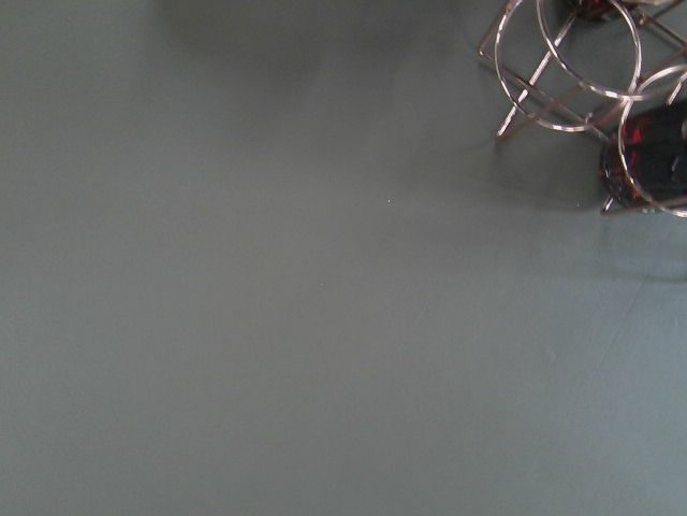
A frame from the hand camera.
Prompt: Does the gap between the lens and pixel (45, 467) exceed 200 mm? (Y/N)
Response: Y

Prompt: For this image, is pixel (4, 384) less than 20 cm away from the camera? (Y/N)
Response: N

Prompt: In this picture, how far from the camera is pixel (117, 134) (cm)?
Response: About 34.4 cm

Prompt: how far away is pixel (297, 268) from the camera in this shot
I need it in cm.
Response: About 34.8 cm

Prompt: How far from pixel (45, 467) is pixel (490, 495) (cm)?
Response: About 30.9 cm

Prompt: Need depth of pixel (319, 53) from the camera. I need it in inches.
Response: About 13.8 in

